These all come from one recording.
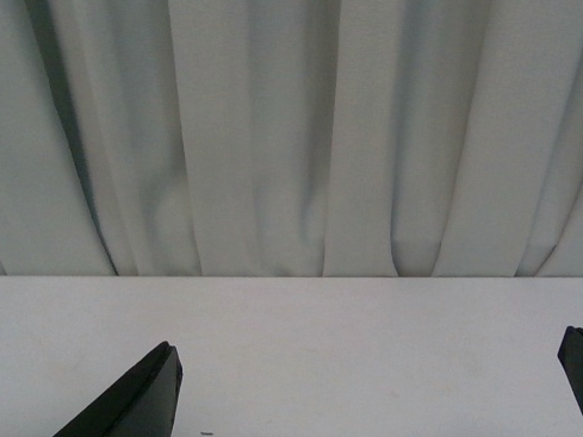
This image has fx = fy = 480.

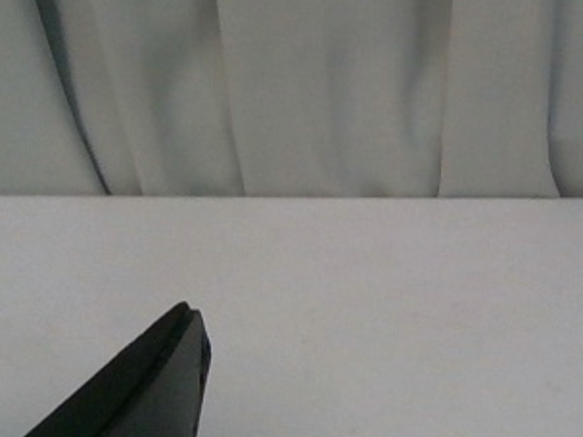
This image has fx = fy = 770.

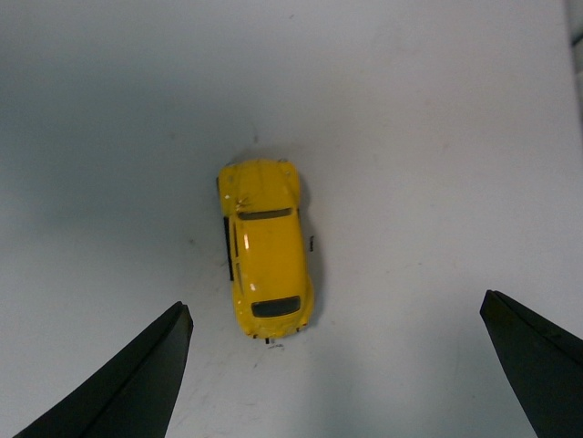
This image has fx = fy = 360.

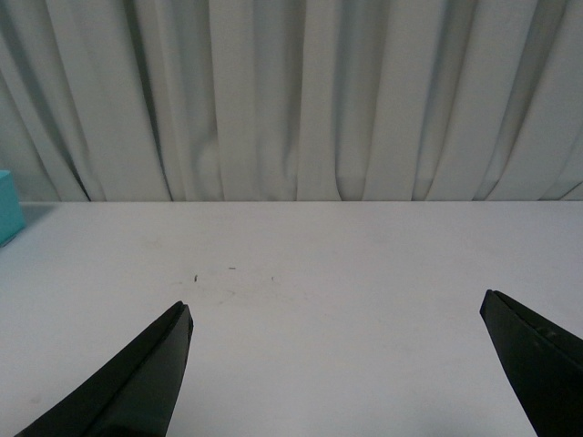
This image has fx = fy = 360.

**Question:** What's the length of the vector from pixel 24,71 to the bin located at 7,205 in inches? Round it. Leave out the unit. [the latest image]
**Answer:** 8

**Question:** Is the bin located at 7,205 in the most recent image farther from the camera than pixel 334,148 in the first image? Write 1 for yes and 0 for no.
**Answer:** 1

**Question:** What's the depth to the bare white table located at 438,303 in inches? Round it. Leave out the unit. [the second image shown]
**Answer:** 19

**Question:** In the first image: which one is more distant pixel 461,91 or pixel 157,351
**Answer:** pixel 461,91

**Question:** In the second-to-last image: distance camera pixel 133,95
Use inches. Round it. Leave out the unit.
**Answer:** 9

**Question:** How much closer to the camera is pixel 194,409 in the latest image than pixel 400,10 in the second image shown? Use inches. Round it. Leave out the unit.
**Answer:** 4

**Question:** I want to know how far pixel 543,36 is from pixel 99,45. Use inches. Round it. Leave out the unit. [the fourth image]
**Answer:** 25

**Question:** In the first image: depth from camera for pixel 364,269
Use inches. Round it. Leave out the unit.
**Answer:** 22

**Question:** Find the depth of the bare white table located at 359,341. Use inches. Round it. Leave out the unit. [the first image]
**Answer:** 19

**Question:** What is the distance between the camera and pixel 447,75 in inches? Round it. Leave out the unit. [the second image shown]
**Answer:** 19

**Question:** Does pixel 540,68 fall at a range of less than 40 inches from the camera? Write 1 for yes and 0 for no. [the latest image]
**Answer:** 1

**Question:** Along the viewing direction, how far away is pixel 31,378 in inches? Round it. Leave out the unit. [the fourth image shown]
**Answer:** 15

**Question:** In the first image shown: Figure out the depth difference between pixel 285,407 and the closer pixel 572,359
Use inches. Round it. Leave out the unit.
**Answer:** 12

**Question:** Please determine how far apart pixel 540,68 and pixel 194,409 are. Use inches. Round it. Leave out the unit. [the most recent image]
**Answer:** 26

